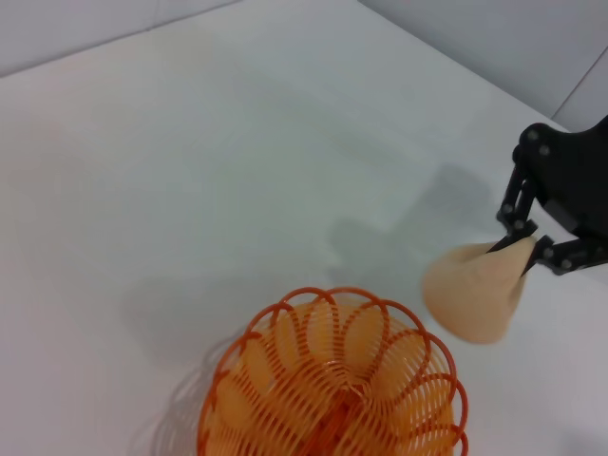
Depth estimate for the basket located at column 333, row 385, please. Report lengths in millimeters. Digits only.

350

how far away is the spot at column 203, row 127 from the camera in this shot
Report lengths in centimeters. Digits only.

50.0

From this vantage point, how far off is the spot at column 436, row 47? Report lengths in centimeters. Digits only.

85.2

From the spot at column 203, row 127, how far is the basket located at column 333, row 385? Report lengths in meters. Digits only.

0.258

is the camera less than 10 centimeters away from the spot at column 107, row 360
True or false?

false

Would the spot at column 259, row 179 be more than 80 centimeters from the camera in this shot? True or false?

false

